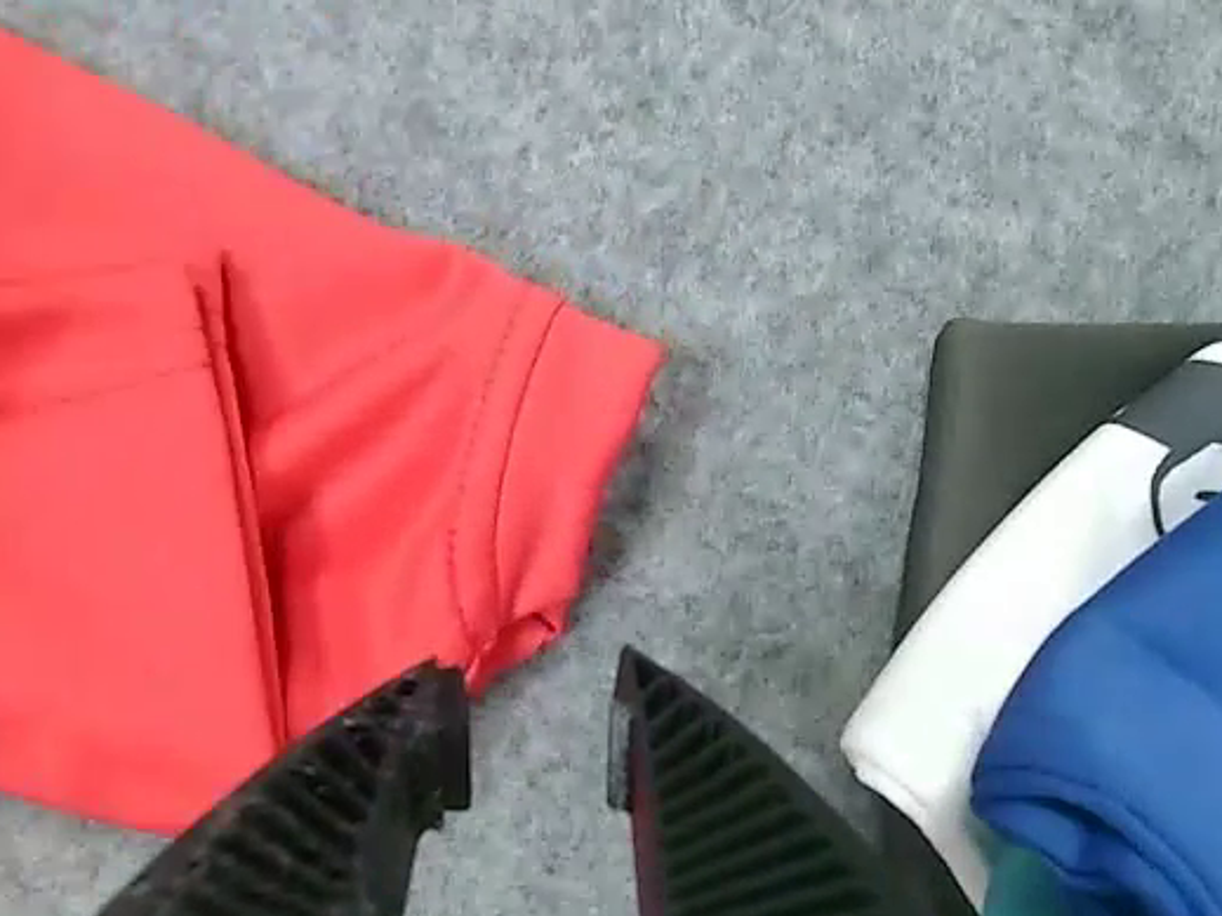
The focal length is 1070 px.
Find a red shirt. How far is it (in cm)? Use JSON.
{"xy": [182, 448], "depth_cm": 17.1}
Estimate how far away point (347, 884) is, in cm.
9.7
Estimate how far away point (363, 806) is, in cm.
10.8
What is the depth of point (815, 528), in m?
0.216
